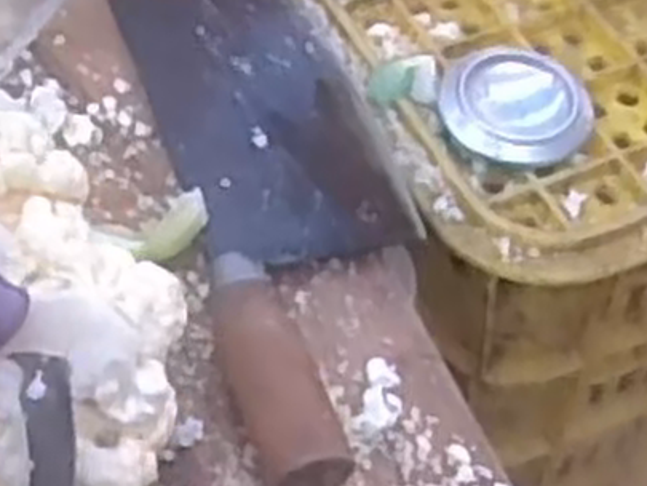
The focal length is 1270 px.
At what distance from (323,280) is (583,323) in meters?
0.14

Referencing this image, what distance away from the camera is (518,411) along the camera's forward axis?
0.61m

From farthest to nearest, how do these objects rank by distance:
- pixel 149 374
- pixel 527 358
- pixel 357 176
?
1. pixel 527 358
2. pixel 357 176
3. pixel 149 374

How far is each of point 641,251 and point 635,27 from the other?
5.25 inches

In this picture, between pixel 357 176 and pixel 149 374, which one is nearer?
pixel 149 374

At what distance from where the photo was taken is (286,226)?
496 mm

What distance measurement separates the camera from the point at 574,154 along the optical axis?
549mm

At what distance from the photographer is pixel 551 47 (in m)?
0.60

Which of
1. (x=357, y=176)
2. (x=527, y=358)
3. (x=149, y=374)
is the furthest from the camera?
(x=527, y=358)

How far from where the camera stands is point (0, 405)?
379 mm

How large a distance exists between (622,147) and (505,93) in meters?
0.06

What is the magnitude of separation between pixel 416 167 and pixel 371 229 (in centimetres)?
5.4

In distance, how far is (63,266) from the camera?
15.92 inches

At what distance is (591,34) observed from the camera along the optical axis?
60.5cm

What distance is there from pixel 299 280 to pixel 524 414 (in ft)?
0.56

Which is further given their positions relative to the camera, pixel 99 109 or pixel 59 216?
pixel 99 109

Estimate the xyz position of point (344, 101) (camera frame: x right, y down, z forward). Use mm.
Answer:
(9, -60, 545)

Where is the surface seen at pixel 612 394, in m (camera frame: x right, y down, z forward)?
(0.147, 0.077, 0.656)

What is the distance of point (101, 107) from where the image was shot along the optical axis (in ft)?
1.79

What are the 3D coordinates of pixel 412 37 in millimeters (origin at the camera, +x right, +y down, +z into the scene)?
(41, -94, 594)

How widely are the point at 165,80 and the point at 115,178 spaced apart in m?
0.05

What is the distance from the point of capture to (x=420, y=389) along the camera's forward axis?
47.2cm
